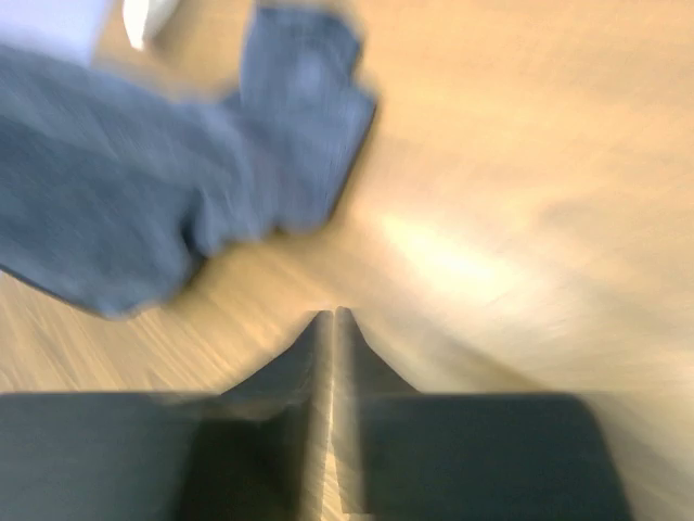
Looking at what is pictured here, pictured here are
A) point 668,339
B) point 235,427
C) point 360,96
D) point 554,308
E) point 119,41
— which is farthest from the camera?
point 119,41

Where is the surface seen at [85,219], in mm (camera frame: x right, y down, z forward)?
(-164, -27, 264)

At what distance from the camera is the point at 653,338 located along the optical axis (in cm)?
15.7

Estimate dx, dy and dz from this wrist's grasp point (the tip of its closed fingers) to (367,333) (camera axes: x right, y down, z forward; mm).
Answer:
(15, 17, 76)

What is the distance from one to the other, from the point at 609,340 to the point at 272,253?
0.19 metres

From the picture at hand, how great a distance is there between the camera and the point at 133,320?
1.150ft

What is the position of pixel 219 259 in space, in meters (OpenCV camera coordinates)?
(-0.092, -0.003, 0.304)

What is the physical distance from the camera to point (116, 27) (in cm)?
48.1

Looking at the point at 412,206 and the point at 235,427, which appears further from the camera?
the point at 412,206

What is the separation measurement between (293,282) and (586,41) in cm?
19.3

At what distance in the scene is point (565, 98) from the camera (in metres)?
0.19

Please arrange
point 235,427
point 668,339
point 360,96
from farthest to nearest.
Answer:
point 360,96 > point 668,339 > point 235,427

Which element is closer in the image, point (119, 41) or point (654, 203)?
point (654, 203)

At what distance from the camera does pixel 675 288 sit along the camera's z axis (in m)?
0.16

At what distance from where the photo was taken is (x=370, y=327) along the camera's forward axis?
0.23 meters

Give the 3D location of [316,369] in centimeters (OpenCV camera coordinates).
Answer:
(-0.7, 2.3, 9.3)

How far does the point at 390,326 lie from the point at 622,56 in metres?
0.16

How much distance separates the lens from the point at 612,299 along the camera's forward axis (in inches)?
6.57

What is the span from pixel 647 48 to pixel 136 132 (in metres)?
0.26

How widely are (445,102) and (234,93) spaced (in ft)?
0.51

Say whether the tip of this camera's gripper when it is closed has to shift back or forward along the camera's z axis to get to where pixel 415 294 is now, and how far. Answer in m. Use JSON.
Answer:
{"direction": "forward", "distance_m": 0.065}

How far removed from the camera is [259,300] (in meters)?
0.27

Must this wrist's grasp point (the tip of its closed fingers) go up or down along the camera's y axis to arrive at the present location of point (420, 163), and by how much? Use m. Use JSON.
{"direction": "up", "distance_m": 0.072}

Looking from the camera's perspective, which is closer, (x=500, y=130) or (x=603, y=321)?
(x=603, y=321)

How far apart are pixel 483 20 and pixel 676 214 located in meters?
0.14

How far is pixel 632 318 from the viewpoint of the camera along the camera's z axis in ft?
0.53

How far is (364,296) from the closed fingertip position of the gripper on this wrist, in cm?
8.3
